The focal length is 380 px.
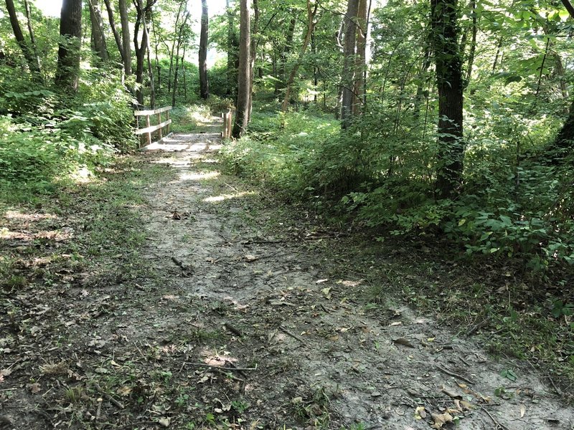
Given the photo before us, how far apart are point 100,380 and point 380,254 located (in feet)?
11.3

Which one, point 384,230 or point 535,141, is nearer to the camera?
point 384,230

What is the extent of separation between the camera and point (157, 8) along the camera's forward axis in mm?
24859

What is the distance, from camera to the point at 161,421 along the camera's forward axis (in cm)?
248

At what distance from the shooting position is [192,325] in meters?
3.51

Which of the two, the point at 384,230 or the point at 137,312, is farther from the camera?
the point at 384,230

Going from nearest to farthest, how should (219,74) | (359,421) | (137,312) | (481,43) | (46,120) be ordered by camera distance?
(359,421) → (137,312) → (481,43) → (46,120) → (219,74)

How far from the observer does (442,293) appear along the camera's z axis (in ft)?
13.3

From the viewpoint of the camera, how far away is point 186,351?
315 centimetres

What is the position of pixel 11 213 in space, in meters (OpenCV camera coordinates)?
(-3.92, -0.02, 5.38)

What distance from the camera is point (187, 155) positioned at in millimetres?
12016

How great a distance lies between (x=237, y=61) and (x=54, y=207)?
22.6 metres

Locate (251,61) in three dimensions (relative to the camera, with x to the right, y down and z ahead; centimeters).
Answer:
(-174, -750, 1855)

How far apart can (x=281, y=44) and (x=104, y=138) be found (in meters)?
16.6

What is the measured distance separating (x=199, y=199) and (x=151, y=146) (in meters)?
6.36

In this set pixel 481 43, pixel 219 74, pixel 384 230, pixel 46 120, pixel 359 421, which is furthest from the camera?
pixel 219 74

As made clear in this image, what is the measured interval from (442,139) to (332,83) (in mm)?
2315

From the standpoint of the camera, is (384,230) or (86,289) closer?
(86,289)

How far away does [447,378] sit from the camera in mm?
2959

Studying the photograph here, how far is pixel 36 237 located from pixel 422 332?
4697mm

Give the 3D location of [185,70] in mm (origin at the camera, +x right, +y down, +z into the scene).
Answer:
(-9693, -13804, 36156)

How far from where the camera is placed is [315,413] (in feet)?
8.52

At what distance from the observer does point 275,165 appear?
902cm
